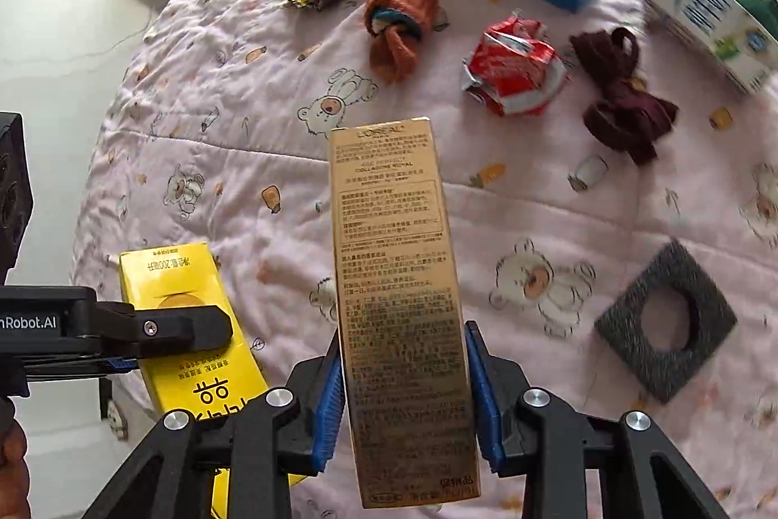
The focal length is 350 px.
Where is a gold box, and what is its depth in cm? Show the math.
Pixel: (400, 296)
Edge pixels: (338, 321), (460, 307)
Size in pixels = √((460 - 338)² + (321 - 307)²) = 123 px
Physical size ≈ 3.5 cm
Depth = focal length · physical size / size in pixels = 350 · 3.5 / 123 = 10.0 cm
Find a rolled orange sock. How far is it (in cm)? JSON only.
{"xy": [400, 25], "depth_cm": 19.9}
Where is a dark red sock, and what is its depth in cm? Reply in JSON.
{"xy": [622, 96], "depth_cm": 16.2}
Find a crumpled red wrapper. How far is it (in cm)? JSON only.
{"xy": [514, 71], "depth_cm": 15.0}
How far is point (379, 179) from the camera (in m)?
0.107
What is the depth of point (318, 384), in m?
0.086
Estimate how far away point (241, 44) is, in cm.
28.8
